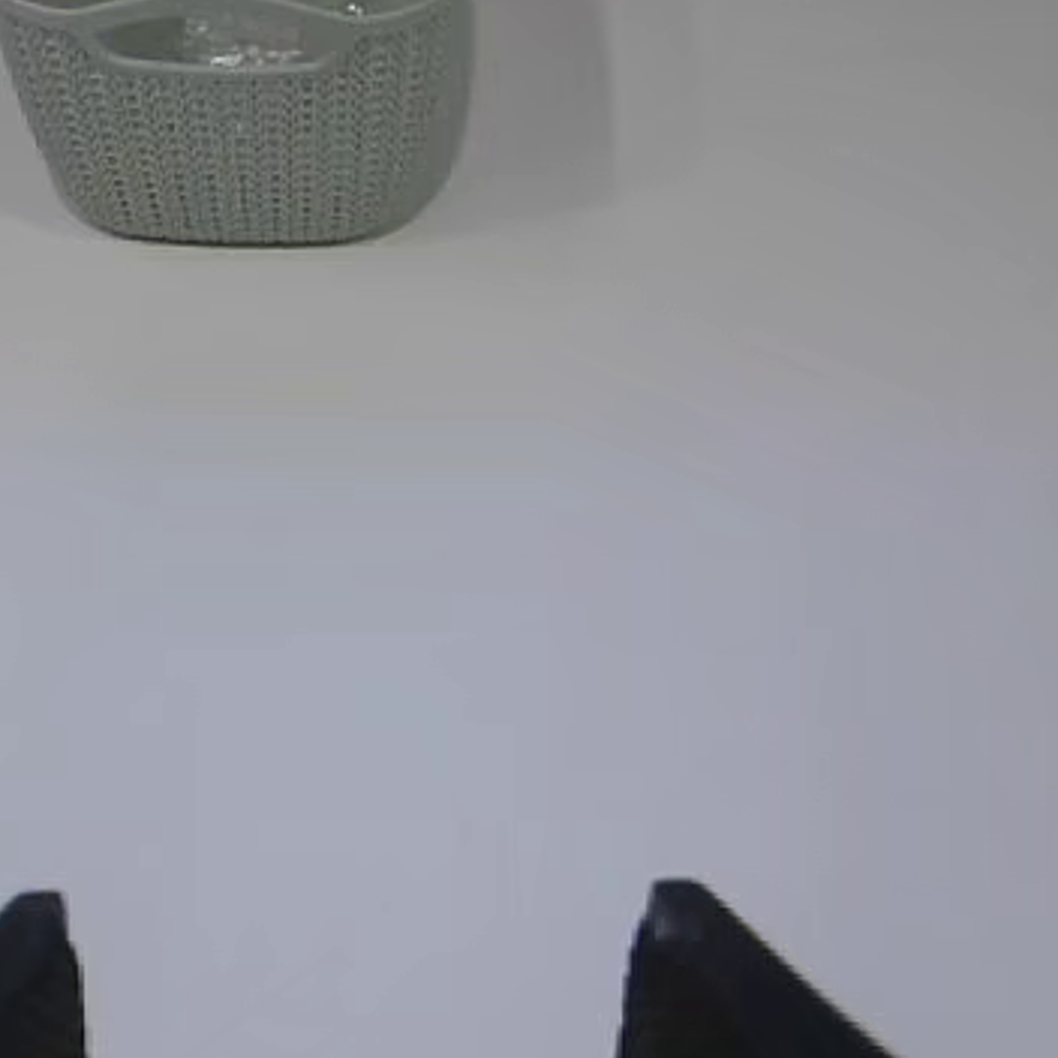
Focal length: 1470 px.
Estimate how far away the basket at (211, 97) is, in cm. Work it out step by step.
Physical size ≈ 14.3 cm
Edges: (22, 100), (464, 100)
Size in pixels = 464 − 22 = 442 px
Depth = focal length × physical size ÷ size in pixels = 1470 × 14.3 ÷ 442 = 47.6 cm
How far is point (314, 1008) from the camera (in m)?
0.344
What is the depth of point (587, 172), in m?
0.536
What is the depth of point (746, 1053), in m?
0.090
